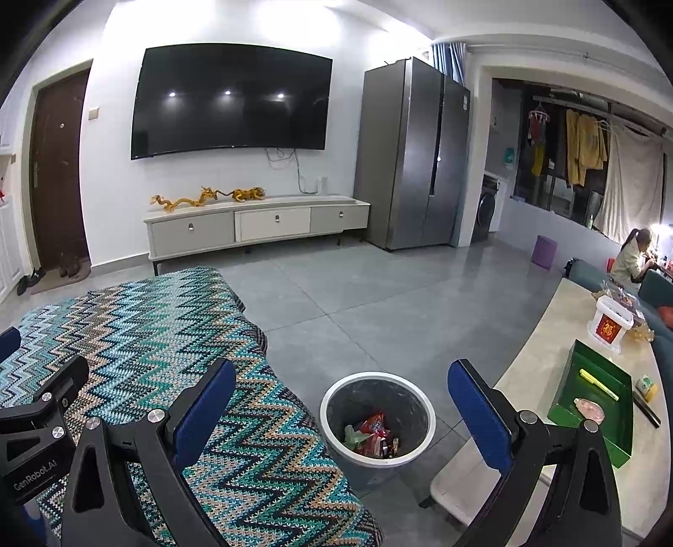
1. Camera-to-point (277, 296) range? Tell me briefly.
About 1.39 meters from the camera.
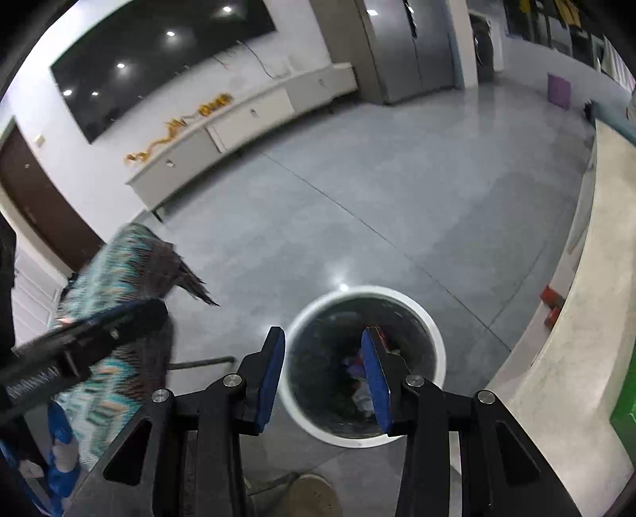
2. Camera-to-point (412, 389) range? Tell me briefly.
About 0.08 meters from the camera.
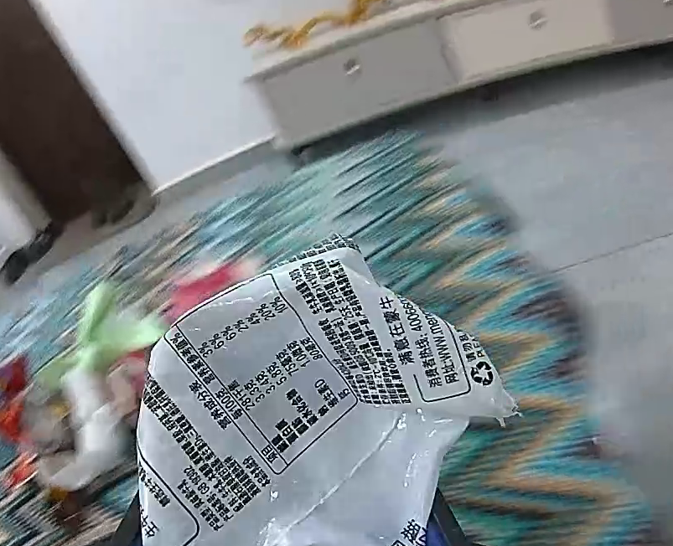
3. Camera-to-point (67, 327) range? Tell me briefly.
About 0.44 meters from the camera.
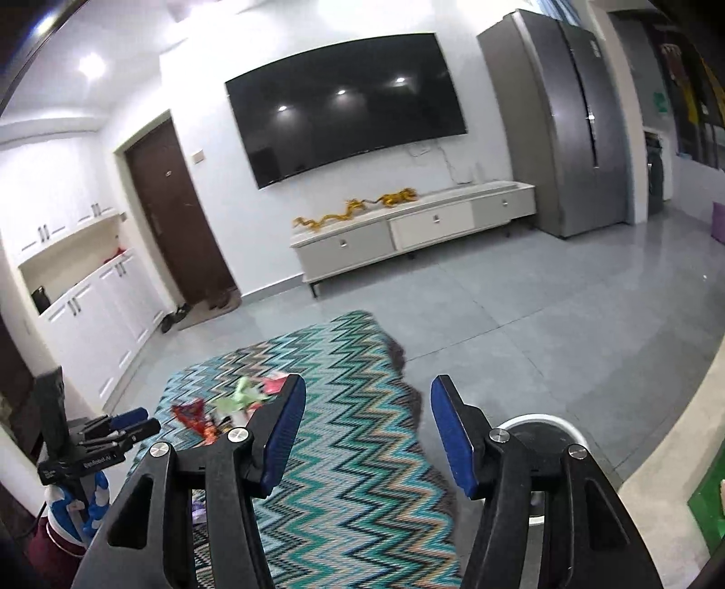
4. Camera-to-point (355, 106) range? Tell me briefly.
About 1.51 meters from the camera.
